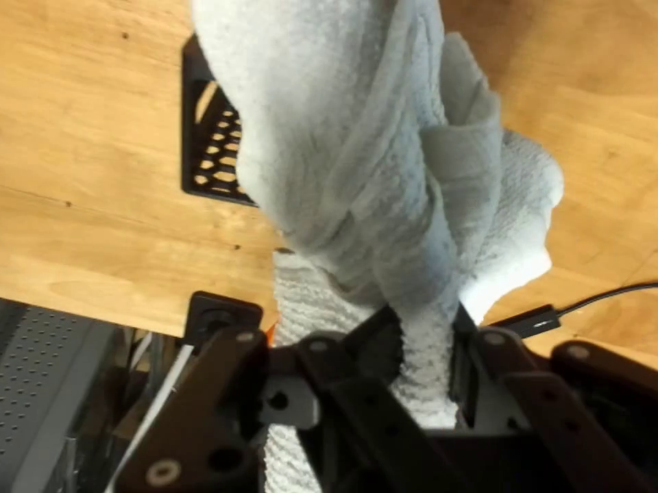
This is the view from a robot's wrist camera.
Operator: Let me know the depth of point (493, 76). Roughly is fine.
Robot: About 37 centimeters
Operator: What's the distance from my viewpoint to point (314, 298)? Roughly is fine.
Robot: About 17 centimeters
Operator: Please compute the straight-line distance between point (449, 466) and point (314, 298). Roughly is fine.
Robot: About 10 centimeters
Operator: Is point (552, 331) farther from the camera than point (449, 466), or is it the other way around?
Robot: Point (552, 331)
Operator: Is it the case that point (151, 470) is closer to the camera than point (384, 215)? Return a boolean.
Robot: True
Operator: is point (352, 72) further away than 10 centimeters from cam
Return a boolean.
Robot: True
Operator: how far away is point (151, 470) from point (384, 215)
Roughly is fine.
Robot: About 9 centimeters
